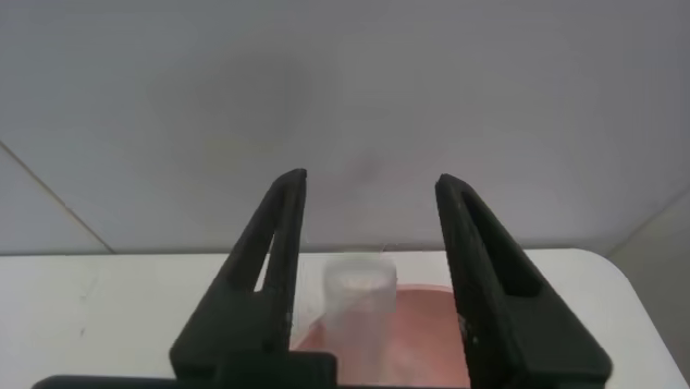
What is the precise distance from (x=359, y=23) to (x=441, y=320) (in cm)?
15.1

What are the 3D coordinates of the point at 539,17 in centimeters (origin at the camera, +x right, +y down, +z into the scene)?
(7.6, -6.9, 13.8)

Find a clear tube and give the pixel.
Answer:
(360, 293)

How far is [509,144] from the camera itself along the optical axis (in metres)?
0.193

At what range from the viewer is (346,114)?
17.2 centimetres

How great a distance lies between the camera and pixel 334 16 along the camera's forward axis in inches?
5.30

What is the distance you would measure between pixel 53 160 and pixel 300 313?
0.168 metres

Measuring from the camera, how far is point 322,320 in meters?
0.168

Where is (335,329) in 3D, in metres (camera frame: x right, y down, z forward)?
(-0.005, 0.066, 0.172)

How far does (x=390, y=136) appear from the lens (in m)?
0.185

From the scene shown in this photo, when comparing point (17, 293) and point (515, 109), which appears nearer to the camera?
point (515, 109)

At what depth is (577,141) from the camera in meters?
0.194

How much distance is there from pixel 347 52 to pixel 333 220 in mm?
124

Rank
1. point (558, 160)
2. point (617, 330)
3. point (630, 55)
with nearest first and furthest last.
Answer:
1. point (630, 55)
2. point (558, 160)
3. point (617, 330)

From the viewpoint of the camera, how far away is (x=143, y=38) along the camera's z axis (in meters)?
0.138

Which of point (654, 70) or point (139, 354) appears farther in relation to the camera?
point (139, 354)

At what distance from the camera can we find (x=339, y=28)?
0.139 meters

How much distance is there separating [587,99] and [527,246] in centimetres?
14.7
